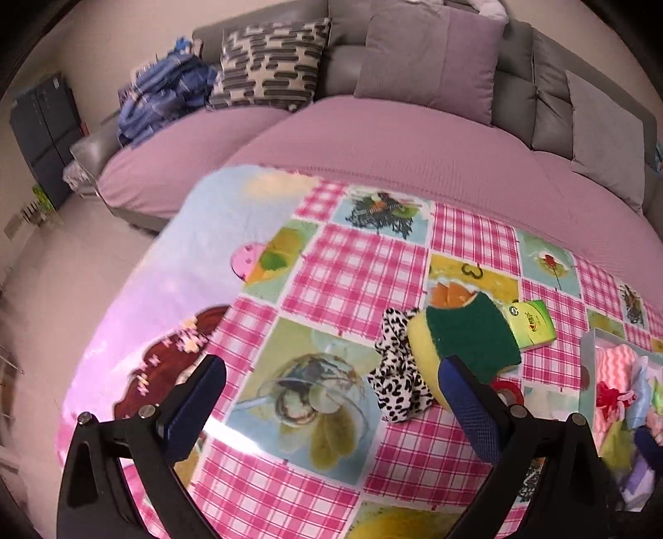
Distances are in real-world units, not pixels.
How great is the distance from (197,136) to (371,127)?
1.612 feet

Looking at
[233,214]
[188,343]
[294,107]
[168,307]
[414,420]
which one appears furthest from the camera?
[294,107]

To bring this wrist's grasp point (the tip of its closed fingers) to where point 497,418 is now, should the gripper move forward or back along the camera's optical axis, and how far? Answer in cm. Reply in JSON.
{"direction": "back", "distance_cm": 7.0}

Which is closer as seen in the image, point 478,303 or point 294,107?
point 478,303

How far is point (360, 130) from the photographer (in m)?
0.484

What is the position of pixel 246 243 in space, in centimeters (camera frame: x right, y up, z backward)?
(-9.9, 5.0, -28.7)

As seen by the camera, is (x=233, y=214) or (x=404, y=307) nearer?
(x=404, y=307)

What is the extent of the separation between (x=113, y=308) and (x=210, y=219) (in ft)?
0.612

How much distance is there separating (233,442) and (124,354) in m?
0.160

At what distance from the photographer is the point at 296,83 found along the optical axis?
620 mm

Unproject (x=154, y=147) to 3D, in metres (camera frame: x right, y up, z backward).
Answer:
(-0.565, 0.443, -0.582)

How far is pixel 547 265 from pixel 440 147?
1.071 feet

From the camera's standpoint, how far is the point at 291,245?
0.917 feet

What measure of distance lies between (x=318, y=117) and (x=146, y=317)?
590 mm

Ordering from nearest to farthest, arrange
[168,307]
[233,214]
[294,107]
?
1. [168,307]
2. [233,214]
3. [294,107]

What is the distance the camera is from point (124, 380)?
0.186 meters

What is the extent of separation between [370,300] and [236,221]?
0.202 m

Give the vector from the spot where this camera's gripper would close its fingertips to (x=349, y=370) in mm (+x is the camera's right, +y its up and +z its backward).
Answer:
(16, -36, -72)

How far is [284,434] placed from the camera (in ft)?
0.565

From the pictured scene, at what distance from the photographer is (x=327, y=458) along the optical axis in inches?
6.33

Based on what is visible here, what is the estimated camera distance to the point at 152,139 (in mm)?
617

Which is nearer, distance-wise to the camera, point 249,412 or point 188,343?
point 249,412

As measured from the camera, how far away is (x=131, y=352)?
205 millimetres

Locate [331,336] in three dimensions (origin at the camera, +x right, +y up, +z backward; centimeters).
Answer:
(0.1, -4.5, -22.0)

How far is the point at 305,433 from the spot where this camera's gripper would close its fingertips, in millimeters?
92

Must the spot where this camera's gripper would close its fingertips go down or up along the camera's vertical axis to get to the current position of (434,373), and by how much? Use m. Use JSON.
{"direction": "down", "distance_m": 0.023}

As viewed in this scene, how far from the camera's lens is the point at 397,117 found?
52.5 cm
